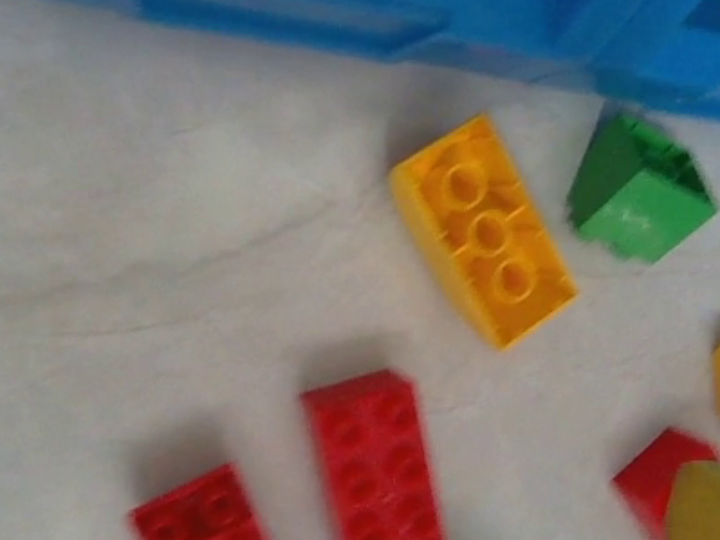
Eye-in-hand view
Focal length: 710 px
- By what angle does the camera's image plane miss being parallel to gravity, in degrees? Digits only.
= 71
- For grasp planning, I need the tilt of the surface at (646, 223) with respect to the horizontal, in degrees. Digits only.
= 45
